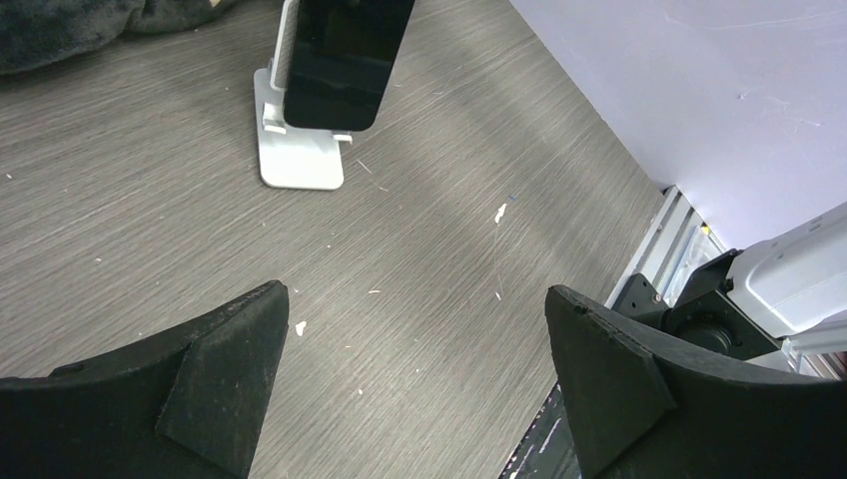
tool tip to the phone stand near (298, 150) (centimeters)	24
